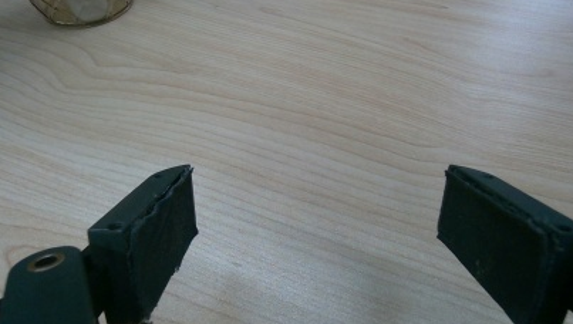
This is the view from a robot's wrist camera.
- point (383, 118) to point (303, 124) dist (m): 0.047
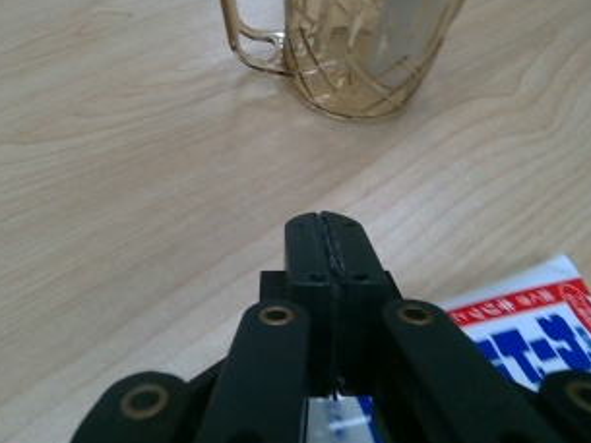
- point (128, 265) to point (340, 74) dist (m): 0.121
